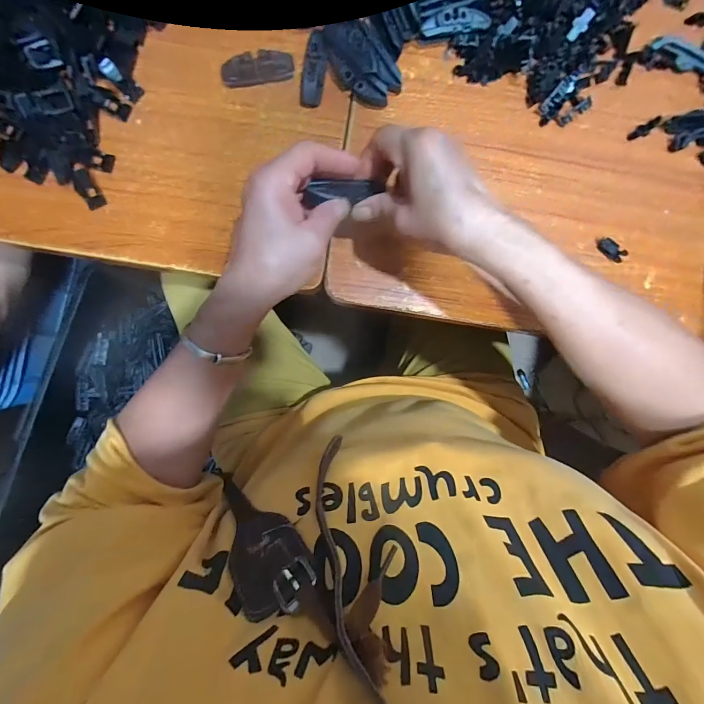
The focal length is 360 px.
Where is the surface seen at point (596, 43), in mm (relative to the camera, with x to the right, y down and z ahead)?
(252, -318, 368)

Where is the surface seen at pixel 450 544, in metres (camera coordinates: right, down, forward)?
(0.055, 0.108, 0.200)

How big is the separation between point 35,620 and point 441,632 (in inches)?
8.96

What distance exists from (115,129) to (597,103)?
19.69 inches

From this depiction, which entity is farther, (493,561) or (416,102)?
(416,102)

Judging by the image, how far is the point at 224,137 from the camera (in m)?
0.367

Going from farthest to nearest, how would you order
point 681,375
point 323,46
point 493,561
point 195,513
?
point 323,46 > point 195,513 > point 681,375 > point 493,561

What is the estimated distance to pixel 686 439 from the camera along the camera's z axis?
23.7 cm

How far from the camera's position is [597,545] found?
0.184 metres

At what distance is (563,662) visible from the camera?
144mm

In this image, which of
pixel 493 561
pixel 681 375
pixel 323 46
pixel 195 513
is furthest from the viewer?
pixel 323 46

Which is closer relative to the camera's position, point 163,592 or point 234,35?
point 163,592

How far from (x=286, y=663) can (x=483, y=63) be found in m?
0.504

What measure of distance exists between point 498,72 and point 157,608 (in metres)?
0.519

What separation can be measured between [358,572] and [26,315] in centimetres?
81.6

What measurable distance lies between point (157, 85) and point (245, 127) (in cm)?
10.2

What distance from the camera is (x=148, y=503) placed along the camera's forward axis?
0.275 metres

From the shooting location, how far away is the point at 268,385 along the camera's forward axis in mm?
471

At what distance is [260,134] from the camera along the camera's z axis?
0.370 metres

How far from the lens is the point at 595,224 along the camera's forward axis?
375 millimetres

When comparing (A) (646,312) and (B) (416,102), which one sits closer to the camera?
(A) (646,312)

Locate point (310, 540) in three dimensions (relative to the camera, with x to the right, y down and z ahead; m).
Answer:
(-0.026, 0.115, 0.218)

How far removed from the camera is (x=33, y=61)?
1.123ft
